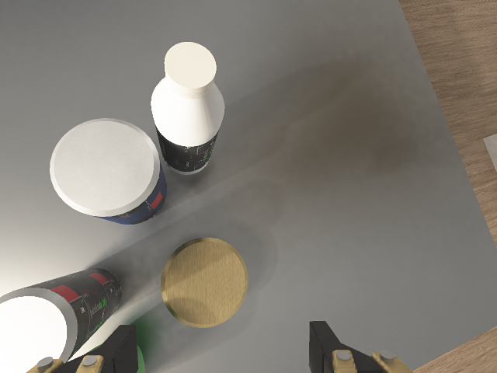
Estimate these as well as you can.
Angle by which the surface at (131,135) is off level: 0 degrees
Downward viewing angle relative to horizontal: 73 degrees
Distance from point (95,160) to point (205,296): 6.2 inches
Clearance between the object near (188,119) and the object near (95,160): 0.4 inches
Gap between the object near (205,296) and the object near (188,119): 2.9 inches
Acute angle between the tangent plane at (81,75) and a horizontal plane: 0 degrees
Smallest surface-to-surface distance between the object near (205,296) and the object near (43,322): 1.6 inches
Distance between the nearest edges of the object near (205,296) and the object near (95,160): 1.7 inches
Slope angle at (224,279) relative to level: 0 degrees
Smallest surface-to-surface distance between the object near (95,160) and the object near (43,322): 1.8 inches
